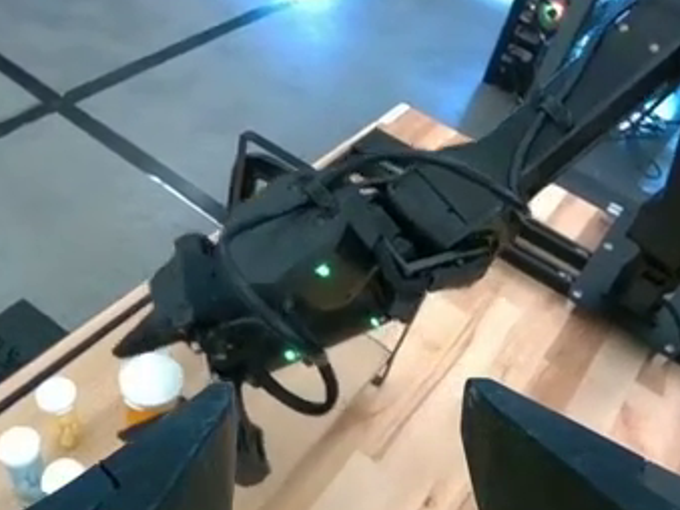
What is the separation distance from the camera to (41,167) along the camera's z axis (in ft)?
6.33

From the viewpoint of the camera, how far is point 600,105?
1.278 ft

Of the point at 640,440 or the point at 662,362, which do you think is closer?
the point at 640,440

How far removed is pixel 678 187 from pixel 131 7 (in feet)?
8.56

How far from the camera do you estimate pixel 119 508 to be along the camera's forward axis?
61 millimetres

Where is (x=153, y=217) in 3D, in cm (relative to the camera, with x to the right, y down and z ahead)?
(-55.0, -10.8, 188.5)

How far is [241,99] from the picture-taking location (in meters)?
2.39

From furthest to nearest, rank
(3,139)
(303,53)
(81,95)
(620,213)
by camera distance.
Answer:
1. (303,53)
2. (81,95)
3. (3,139)
4. (620,213)

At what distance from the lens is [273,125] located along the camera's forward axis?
232.4 cm

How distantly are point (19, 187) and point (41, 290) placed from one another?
1.345ft

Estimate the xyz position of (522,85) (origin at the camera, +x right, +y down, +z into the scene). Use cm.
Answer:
(74.4, -69.4, 279.1)

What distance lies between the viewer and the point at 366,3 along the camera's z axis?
3.13 metres

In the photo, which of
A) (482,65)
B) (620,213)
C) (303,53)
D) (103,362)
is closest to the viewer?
(103,362)

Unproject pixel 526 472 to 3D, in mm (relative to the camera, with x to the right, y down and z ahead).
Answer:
(23, 28, 83)

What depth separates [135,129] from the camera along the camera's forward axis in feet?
7.07

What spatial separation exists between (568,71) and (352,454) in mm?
348

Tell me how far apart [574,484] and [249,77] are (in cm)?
256.5

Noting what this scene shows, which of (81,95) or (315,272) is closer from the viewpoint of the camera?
(315,272)

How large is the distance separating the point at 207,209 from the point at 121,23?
1142mm

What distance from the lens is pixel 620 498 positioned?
0.217 ft

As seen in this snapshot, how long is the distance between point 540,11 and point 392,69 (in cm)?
60.0

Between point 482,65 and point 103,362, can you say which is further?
point 482,65

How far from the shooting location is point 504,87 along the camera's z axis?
9.314 feet
